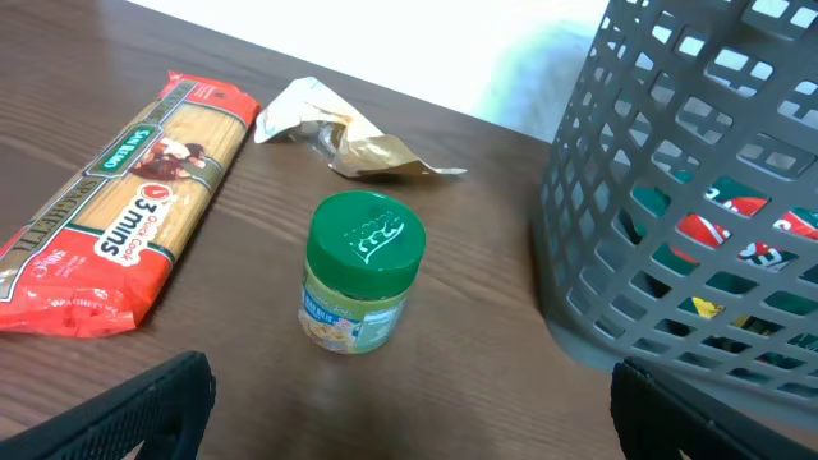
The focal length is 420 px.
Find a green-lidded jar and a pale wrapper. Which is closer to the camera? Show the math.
Green-lidded jar: at (367, 234), depth: about 22.7 cm
Pale wrapper: at (308, 113), depth: about 40.7 cm
Depths: 22.7 < 40.7
Closer to the camera: green-lidded jar
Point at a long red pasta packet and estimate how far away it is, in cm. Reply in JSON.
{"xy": [90, 256], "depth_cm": 23.3}
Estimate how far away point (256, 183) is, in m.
0.367
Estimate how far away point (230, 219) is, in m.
0.326
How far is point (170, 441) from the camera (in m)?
0.083
